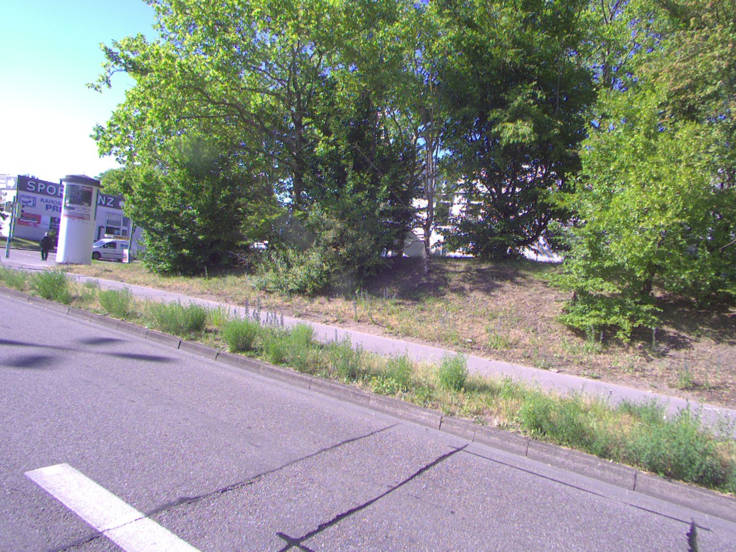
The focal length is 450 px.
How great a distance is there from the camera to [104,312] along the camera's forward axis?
1005 cm

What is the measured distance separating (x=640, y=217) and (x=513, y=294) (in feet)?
12.6

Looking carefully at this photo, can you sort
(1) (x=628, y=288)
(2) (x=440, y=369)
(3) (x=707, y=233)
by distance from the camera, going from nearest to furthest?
(2) (x=440, y=369), (3) (x=707, y=233), (1) (x=628, y=288)

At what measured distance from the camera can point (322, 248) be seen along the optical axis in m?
13.8

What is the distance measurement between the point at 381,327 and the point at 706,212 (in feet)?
23.7

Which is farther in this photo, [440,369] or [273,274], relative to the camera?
[273,274]

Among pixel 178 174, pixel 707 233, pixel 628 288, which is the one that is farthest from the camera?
pixel 178 174

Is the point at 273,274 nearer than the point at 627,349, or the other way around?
the point at 627,349

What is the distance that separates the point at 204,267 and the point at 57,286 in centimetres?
634

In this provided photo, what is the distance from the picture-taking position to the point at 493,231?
15.8m

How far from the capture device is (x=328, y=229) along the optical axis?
1477 cm

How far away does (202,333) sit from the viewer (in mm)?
8342

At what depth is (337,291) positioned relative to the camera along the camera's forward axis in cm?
1413

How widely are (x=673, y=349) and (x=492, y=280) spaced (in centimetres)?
533

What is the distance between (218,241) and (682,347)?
16322 mm

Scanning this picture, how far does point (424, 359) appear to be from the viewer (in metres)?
7.99

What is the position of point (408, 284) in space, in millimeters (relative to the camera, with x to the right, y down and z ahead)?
(1264, 239, 13921)

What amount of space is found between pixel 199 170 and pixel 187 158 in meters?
1.23

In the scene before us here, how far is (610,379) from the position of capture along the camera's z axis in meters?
7.93

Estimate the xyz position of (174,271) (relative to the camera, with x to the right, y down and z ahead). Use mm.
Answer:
(-7417, -142, 17956)

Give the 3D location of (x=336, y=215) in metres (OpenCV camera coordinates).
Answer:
(-1.01, -1.84, 14.64)

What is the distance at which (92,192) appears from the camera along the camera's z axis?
72.5 ft

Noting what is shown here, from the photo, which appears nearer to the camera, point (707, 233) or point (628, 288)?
point (707, 233)
